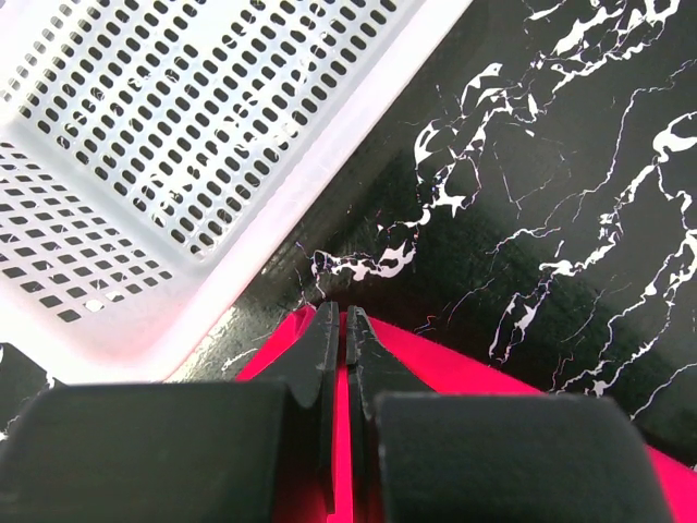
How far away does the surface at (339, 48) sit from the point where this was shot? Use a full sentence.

Along the camera's viewing axis, the surface at (339, 48) is 25.6 centimeters out.

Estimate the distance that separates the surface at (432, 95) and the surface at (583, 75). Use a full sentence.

From the surface at (432, 95) to the surface at (583, 75) it is 9.2 centimeters.

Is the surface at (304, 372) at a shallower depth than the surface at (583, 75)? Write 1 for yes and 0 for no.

1

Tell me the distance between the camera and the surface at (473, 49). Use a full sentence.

The surface at (473, 49) has a depth from the camera of 25.8 centimeters.

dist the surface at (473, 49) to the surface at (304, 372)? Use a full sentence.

The real-world distance between the surface at (473, 49) and the surface at (304, 372) is approximately 24.5 centimeters.

